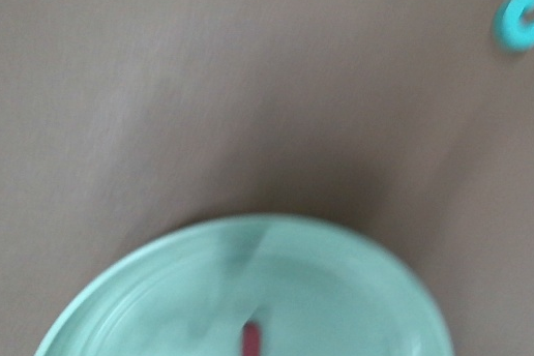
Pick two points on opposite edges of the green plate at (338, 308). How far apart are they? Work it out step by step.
True span ≈ 17.6 cm
Edges: (42, 340), (449, 340)
Span in pixels = 449 - 42 = 407 px
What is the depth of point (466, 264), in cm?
21.9
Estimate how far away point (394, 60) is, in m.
0.190
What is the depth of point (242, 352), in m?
0.190
